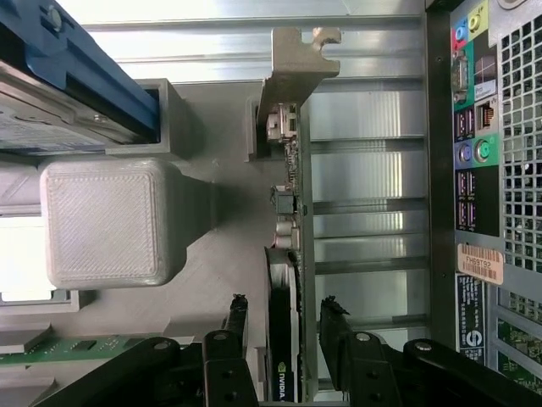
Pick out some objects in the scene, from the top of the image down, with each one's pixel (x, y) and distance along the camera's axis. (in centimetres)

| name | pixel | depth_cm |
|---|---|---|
| blue hard drive | [39, 39] | 8.0 |
| white plastic box | [111, 223] | 7.0 |
| green circuit board | [529, 345] | 17.5 |
| green circuit board | [51, 349] | 19.4 |
| green circuit board | [506, 366] | 19.6 |

